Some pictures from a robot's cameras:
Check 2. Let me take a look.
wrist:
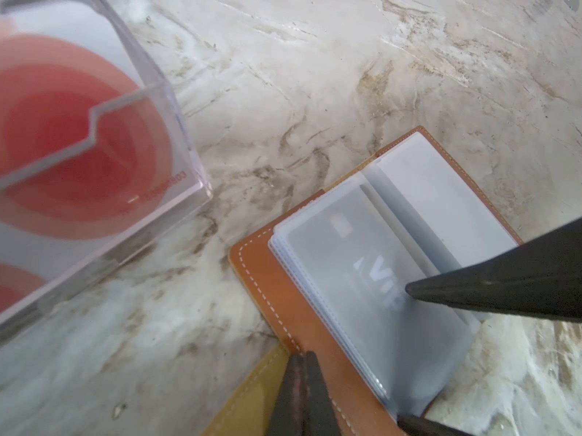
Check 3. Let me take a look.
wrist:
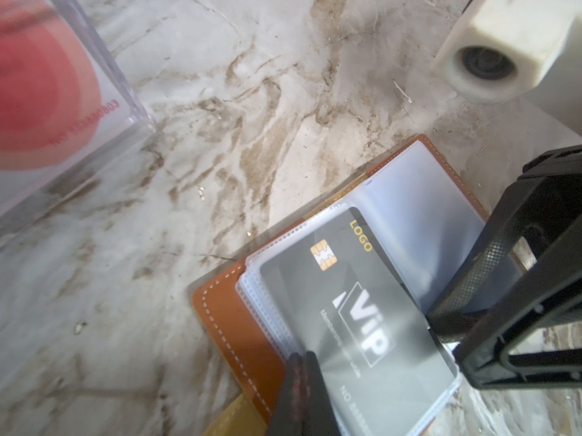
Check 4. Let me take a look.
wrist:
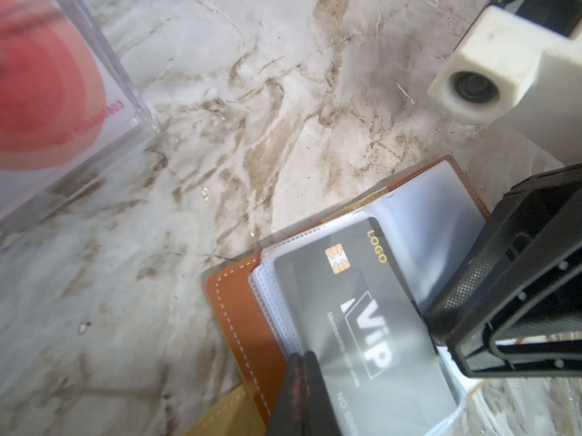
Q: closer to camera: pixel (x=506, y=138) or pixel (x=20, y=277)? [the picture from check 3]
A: Pixel (x=20, y=277).
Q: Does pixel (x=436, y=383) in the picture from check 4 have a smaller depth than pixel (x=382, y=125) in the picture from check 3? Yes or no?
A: Yes.
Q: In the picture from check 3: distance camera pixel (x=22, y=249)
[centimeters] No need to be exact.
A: Approx. 9 centimeters.
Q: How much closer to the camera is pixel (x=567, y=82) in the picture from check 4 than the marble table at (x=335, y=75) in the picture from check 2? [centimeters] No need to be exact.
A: 9 centimeters.
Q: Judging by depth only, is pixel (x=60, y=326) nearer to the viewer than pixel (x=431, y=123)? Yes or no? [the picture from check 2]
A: Yes.
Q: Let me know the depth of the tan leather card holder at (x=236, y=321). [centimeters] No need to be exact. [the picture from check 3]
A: Approx. 10 centimeters.
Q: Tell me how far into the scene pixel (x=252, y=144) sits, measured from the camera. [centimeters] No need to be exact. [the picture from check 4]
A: Approx. 13 centimeters.
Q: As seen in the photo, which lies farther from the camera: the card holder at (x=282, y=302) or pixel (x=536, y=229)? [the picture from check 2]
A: Pixel (x=536, y=229).
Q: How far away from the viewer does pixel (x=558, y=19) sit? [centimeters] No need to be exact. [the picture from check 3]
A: Approx. 7 centimeters.
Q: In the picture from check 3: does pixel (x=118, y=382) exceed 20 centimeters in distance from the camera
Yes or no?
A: No.
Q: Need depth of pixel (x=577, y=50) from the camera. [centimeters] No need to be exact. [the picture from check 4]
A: Approx. 8 centimeters.
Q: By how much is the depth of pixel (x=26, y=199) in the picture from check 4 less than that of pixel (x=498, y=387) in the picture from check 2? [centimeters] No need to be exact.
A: 2 centimeters.
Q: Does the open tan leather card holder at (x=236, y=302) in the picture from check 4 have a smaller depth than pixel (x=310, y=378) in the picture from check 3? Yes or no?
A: No.
